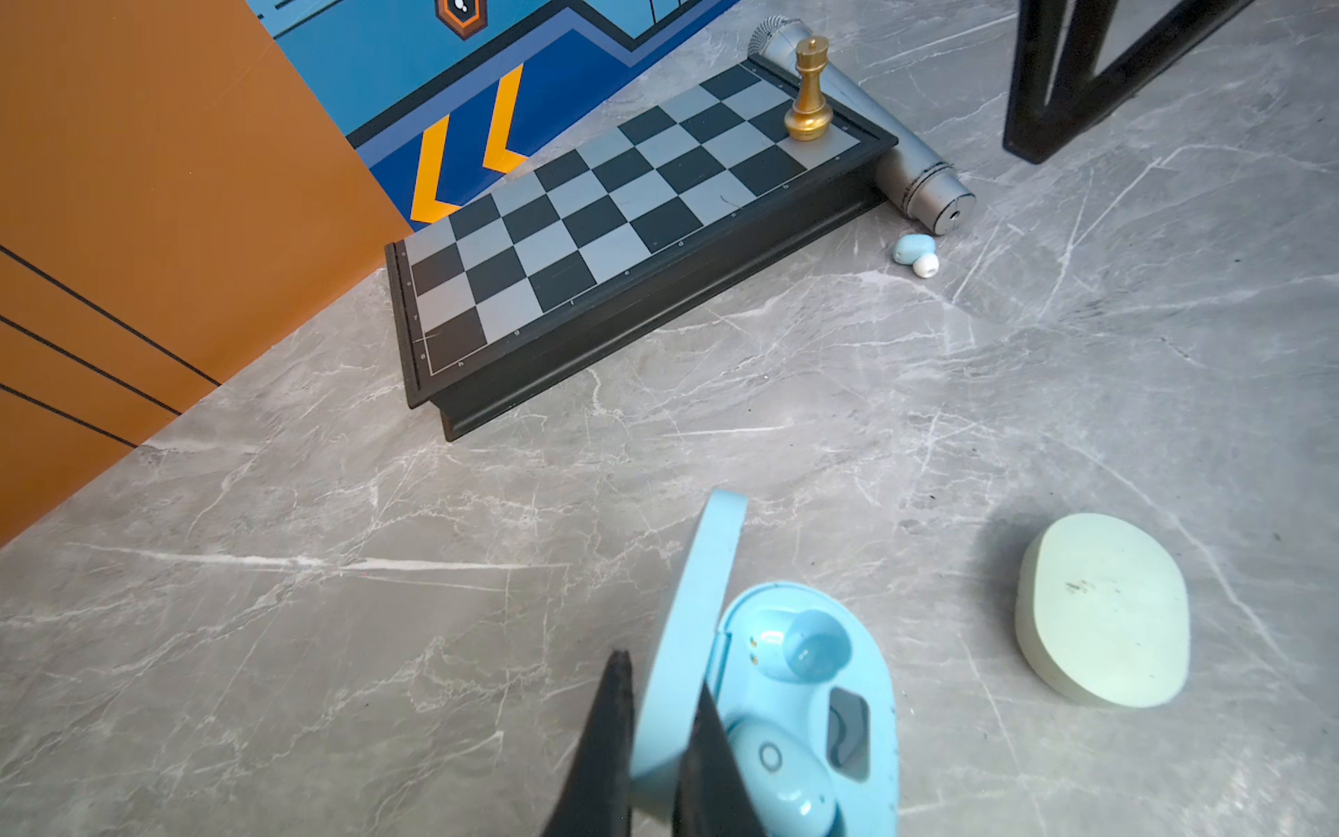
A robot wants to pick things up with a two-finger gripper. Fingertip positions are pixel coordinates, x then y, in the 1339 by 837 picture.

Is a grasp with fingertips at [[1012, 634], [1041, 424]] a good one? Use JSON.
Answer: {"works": false, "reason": "finger_hits_object"}

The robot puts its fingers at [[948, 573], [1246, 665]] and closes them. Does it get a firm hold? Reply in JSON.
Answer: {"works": true}

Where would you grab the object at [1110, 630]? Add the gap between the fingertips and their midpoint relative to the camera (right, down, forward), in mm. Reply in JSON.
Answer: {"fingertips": [[978, 571], [1202, 662]], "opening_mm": 65, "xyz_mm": [156, 69, 171]}

